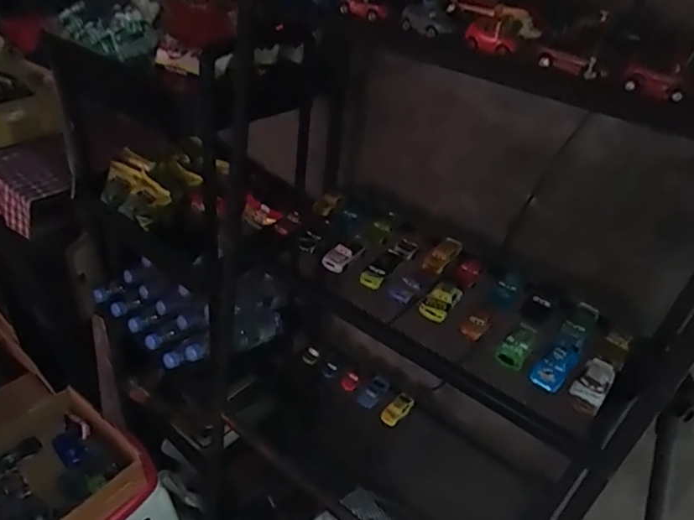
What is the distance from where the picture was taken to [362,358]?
3.775ft

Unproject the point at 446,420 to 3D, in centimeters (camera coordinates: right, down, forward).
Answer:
(20.0, 32.2, 105.9)

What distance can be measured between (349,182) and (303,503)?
2.811 ft

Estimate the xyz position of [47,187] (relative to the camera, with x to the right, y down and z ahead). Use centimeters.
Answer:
(-64.8, -15.7, 112.8)

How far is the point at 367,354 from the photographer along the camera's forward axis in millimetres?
1152

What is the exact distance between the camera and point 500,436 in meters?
0.99

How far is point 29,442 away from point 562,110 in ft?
3.80

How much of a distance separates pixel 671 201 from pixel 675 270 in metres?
0.09

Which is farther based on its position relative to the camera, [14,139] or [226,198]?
[14,139]

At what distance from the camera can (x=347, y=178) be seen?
101.0 centimetres

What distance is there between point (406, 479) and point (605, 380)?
0.66 m

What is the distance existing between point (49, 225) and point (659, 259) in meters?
1.14

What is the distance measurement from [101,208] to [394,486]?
86.6 cm

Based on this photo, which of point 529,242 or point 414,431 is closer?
point 529,242

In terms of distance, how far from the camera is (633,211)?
704 mm

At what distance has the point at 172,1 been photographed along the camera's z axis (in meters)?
0.81

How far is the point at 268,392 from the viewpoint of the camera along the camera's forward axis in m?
1.37

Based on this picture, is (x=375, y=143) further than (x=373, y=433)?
No

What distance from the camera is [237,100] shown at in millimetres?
782

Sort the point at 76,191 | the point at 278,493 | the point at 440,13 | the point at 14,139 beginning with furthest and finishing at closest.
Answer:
the point at 278,493 > the point at 14,139 > the point at 76,191 > the point at 440,13

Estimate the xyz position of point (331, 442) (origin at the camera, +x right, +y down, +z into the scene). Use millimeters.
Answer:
(-36, 411, 1186)

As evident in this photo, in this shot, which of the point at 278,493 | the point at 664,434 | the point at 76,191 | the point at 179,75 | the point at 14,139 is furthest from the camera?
the point at 278,493

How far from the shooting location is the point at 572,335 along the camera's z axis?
70.1 cm
